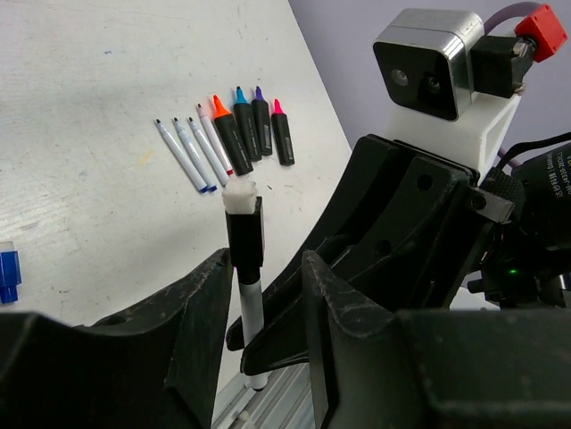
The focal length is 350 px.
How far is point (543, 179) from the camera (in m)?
0.186
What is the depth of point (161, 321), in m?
0.073
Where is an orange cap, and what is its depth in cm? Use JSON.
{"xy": [220, 111], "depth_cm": 41.2}
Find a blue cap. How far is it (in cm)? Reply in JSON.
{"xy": [241, 100], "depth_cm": 44.8}
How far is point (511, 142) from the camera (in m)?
0.573
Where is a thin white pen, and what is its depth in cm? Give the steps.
Location: (175, 147)
Edge pixels: (156, 119), (205, 191)
Apparent span = sqrt((205 - 156)**2 + (191 - 119)**2) = 87 px
Actual span ~ 8.8 cm
Distance = focal length * actual span / apparent span = 350 * 8.8 / 87 = 35.4 cm
